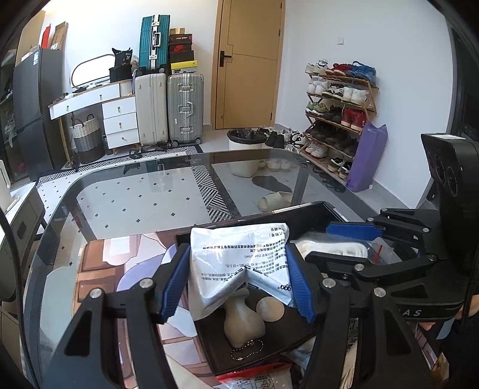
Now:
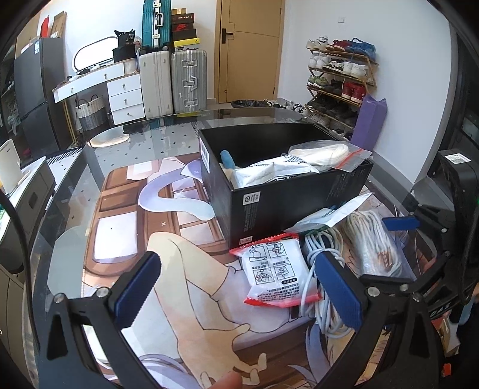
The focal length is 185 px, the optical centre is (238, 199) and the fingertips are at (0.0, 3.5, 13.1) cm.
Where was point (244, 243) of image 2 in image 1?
[230, 376]
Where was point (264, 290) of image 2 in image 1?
out of view
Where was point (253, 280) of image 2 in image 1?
out of view
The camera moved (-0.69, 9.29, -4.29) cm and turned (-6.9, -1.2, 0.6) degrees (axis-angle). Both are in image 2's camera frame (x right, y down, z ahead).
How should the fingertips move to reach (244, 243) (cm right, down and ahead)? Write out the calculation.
Match in image 1: (230, 376)
Lens distortion: too large to triangulate
Depth by eye: about 16.8 cm
Right of the camera: about 0.5 cm
Down from the camera: about 4.2 cm
From the fingertips = (right, down, depth) - fingertips = (0.5, 4.2, 16.8) - (0.0, 3.5, 13.1) = (0.5, 0.7, 3.7) cm
Would the fingertips close on that exact spot? no
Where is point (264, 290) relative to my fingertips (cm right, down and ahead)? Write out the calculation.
Match in image 1: out of view, so can't triangulate
Depth by eye: about 12.1 cm
Right of the camera: about 1.9 cm
Down from the camera: about 6.6 cm
From the fingertips = (right, down, depth) - fingertips = (1.9, 6.6, 12.1) - (0.0, 3.5, 13.1) = (1.9, 3.1, -1.0) cm
Would the fingertips close on that exact spot? no
